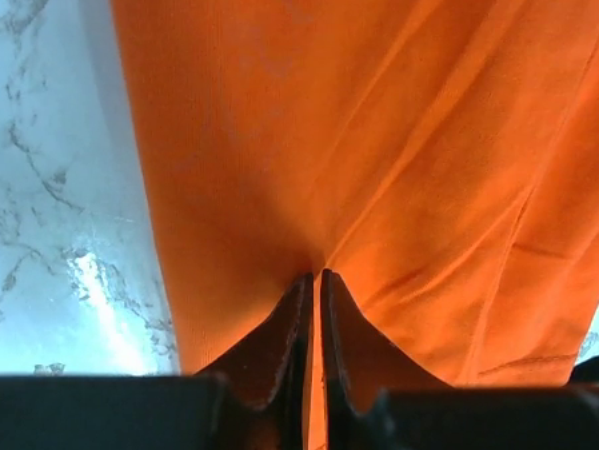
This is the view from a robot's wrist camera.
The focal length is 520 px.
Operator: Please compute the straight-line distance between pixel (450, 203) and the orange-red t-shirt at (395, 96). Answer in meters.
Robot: 0.042 m.
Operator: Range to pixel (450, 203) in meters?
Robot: 0.158 m.
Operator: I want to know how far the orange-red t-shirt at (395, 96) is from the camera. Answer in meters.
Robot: 0.132 m.
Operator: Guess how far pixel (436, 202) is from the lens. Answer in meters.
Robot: 0.156 m.
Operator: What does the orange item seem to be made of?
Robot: Soft fabric
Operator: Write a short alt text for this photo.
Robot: A dark gripper is over a wrinkled orange cloth on a pale marbled surface.
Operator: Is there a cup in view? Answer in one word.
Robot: No
